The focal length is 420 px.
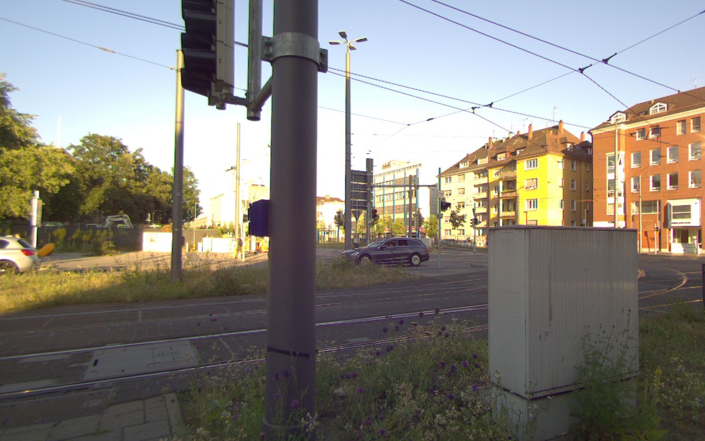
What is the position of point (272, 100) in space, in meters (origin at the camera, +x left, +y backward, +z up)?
(0.42, -2.25, 0.61)

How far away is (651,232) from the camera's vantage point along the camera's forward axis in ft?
161

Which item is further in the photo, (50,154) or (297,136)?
(50,154)

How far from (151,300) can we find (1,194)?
5205 centimetres

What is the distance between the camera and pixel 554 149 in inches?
2581

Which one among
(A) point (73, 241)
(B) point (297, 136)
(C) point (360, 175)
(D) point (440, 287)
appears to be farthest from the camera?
(A) point (73, 241)

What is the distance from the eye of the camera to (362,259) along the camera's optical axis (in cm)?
1761

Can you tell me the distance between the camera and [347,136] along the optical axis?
2801 centimetres

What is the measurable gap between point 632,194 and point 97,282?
62254 mm

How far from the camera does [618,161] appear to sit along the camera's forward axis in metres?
55.8

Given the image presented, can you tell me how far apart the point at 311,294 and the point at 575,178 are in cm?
7096

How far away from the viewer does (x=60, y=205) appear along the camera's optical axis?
69.1 meters

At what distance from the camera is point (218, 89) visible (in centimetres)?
309

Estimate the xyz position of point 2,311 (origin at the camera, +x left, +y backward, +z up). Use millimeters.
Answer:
(6304, -7869, -1580)

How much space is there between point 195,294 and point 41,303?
281 cm

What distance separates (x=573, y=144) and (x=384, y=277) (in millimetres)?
69422

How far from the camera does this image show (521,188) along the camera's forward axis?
6910 centimetres

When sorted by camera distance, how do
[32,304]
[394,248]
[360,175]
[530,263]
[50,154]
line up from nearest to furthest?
[530,263], [32,304], [394,248], [360,175], [50,154]

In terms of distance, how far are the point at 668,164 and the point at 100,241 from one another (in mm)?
63058

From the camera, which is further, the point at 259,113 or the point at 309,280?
the point at 309,280

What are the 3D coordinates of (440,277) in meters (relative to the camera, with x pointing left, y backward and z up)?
(-2.94, -13.63, -1.83)

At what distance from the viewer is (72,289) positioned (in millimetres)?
9996

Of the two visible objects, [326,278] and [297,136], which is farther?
[326,278]
